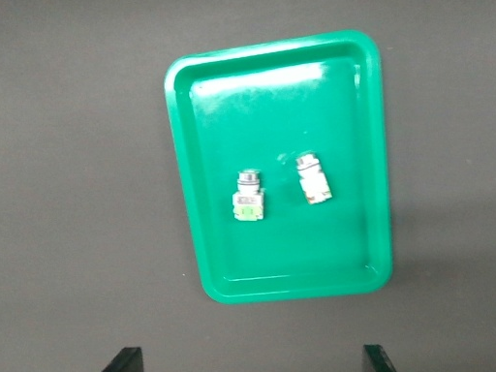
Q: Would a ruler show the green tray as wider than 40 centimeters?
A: no
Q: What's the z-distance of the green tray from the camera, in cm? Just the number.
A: 54.1
